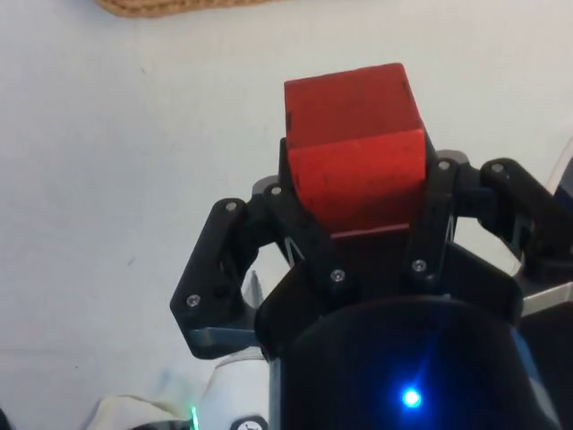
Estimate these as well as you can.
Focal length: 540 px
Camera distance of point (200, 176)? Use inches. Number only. 23.6
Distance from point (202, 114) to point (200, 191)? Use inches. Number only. 3.8
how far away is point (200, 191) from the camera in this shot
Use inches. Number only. 24.1
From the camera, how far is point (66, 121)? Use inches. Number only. 20.7
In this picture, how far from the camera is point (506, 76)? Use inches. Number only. 23.8
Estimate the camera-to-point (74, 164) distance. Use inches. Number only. 21.9
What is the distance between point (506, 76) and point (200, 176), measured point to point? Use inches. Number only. 13.9
